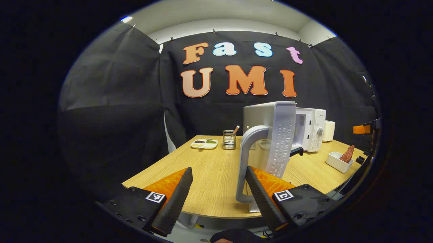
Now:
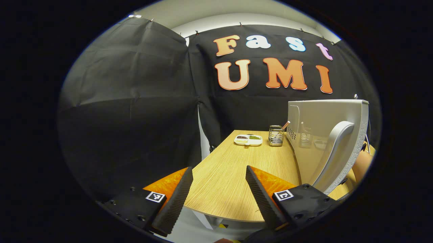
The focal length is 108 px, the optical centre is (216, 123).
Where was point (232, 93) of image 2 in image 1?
[195, 101]
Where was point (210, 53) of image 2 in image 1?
[179, 61]
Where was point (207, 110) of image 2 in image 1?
[172, 116]
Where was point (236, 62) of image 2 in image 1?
[200, 70]
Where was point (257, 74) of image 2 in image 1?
[219, 81]
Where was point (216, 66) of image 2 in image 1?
[182, 74]
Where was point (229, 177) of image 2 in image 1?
hidden
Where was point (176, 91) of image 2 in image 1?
[142, 99]
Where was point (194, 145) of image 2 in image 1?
[162, 150]
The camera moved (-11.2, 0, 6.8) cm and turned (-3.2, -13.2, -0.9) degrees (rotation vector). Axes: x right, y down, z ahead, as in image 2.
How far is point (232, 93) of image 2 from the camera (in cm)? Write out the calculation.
Same point in image 1: (195, 101)
Lens distortion: too large to triangulate
Depth ≈ 91.7 cm
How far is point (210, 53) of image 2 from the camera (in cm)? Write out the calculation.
Same point in image 1: (179, 61)
Lens distortion: too large to triangulate
Depth ≈ 88.8 cm
